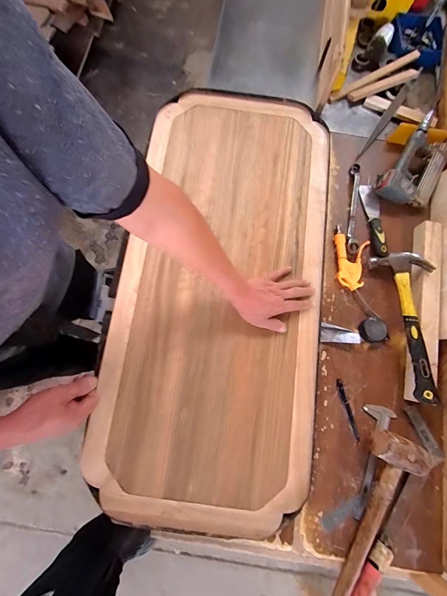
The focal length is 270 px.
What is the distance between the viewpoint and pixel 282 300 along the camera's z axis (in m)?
0.56

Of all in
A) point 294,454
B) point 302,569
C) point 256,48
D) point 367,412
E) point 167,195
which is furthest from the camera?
point 302,569

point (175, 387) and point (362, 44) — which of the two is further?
point (362, 44)

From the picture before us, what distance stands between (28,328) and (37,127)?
35.7 cm

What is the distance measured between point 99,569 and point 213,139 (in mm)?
1290

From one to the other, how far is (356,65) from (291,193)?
49.5 cm

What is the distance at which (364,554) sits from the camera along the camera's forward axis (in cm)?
48.1

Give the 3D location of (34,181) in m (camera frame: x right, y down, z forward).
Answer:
(-0.161, -0.099, 0.232)

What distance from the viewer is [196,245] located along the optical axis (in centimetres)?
39.3

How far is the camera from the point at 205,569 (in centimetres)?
113.1

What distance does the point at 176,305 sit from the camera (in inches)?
23.31

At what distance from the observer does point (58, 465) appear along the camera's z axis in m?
1.26

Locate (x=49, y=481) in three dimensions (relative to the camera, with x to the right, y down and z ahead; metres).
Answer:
(-0.821, 0.865, 1.251)

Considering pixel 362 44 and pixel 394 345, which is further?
pixel 362 44

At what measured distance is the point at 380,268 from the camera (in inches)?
25.38

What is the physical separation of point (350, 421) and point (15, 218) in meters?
0.66

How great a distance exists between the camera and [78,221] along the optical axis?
1.46 m

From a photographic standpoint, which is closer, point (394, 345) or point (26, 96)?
point (26, 96)

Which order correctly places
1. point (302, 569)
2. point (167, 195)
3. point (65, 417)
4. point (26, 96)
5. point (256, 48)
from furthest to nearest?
point (302, 569) → point (256, 48) → point (65, 417) → point (167, 195) → point (26, 96)

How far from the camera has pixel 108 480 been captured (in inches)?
20.14

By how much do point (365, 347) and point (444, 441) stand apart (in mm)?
246

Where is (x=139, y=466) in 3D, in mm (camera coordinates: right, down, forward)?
(-164, 331, 519)

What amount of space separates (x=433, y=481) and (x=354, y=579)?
0.829 ft
